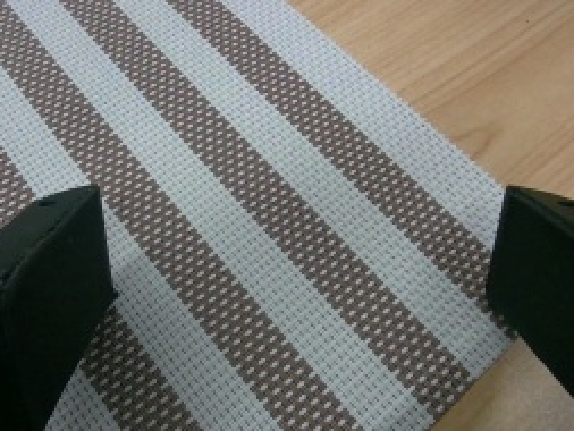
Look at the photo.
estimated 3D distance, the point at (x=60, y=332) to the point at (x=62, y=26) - 94 mm
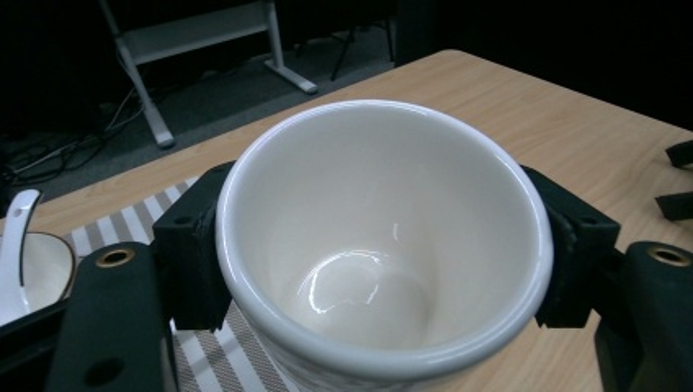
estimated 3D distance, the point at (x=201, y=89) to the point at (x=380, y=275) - 2216 mm
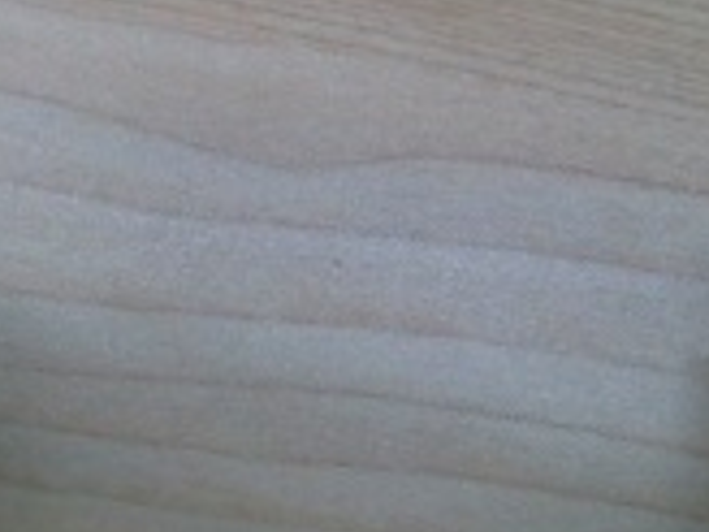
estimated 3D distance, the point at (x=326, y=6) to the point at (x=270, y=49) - 10 mm
